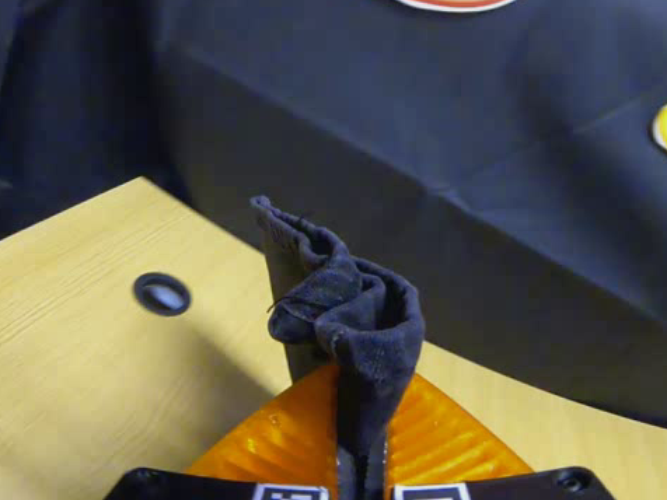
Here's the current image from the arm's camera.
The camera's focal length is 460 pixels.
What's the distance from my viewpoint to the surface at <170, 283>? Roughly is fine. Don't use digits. Thirty-eight centimetres
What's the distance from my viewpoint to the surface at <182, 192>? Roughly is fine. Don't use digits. Forty-eight centimetres
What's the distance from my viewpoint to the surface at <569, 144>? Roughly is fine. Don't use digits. Thirty-three centimetres
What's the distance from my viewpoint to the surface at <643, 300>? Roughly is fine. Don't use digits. Thirty-nine centimetres
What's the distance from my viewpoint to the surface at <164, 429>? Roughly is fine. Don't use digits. Twenty-seven centimetres
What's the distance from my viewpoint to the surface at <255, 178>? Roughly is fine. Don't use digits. Forty-three centimetres
